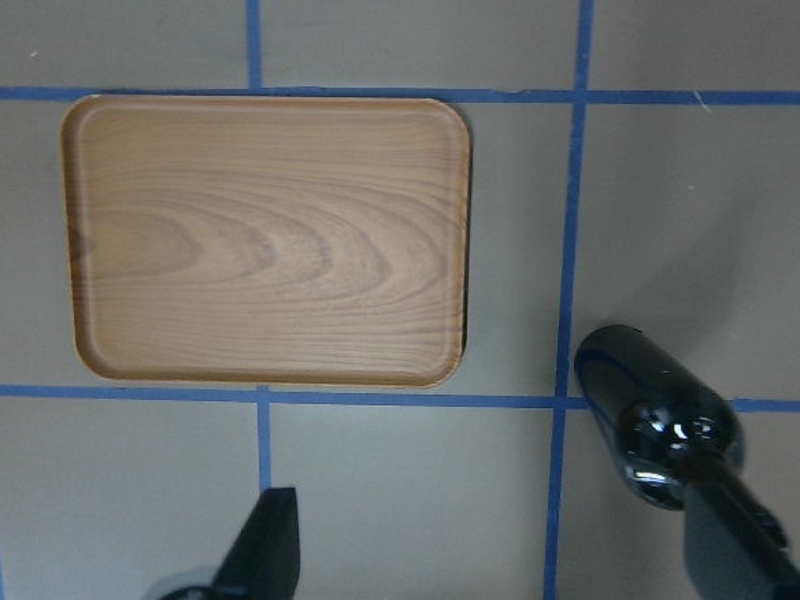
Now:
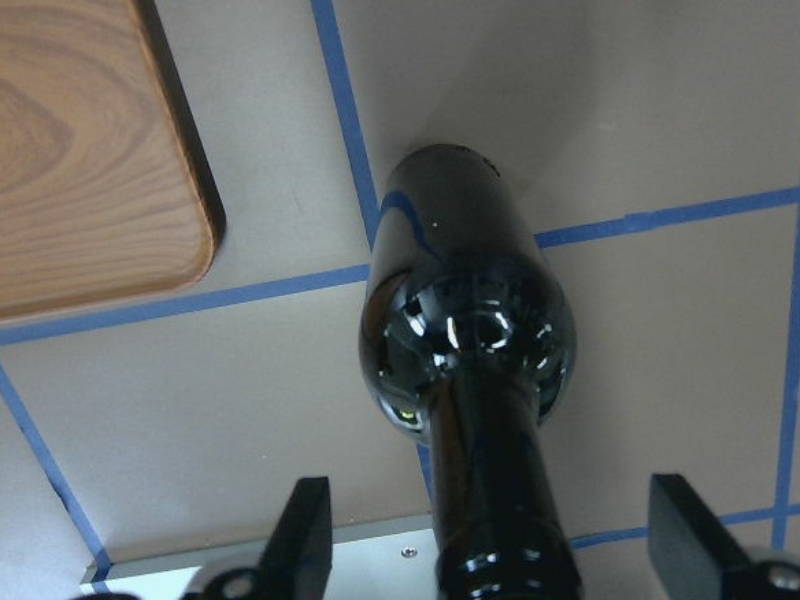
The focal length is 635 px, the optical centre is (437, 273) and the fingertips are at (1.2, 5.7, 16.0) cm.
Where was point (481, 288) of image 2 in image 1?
[695, 409]
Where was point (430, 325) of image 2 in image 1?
[667, 426]
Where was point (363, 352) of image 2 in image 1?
[613, 441]
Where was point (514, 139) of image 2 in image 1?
[669, 331]
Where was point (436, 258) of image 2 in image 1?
[658, 391]
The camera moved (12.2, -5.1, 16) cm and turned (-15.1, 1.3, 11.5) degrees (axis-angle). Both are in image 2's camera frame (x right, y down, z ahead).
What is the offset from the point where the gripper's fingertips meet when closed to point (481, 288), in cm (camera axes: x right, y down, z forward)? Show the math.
In image 1: (695, 409)
Lens distortion: small
Without the rotation = (695, 409) rotated by (15.1, -1.3, -11.5) degrees = (681, 189)
Disparity in x = 681 - 481 = 200 px
Pixels from centre = 681 - 437 = 244 px
Depth = (focal length * move right - pixels from centre * move ahead) / disparity = (635 * 12.2 - 244 * 16) / 200 = (7747 - 3904) / 200 = 3843 / 200 = 19.2 cm
Right of the camera = (x - centre x) * depth / focal length = (481 - 437) * 19.2 / 635 = 1.3 cm
Down from the camera = (y - centre y) * depth / focal length = (288 - 273) * 19.2 / 635 = 0.5 cm
From the fingertips = (right, down, depth) - fingertips = (1.3, 0.5, 19.2) - (1.2, 5.7, 16.0) = (0.1, -5.2, 3.2) cm
Is that point where the fingertips would close? no
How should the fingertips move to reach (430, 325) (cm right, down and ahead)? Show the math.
In image 1: (667, 426)
Lens distortion: small
Without the rotation = (667, 426) rotated by (15.1, -1.3, -11.5) degrees = (655, 210)
Disparity in x = 655 - 430 = 225 px
Pixels from centre = 655 - 437 = 218 px
Depth = (focal length * move right - pixels from centre * move ahead) / disparity = (635 * 12.2 - 218 * 16) / 225 = (7747 - 3488) / 225 = 4259 / 225 = 18.9 cm
Right of the camera = (x - centre x) * depth / focal length = (430 - 437) * 18.9 / 635 = -0.2 cm
Down from the camera = (y - centre y) * depth / focal length = (325 - 273) * 18.9 / 635 = 1.5 cm
From the fingertips = (right, down, depth) - fingertips = (-0.2, 1.5, 18.9) - (1.2, 5.7, 16.0) = (-1.4, -4.2, 2.9) cm
Is that point where the fingertips would close? no
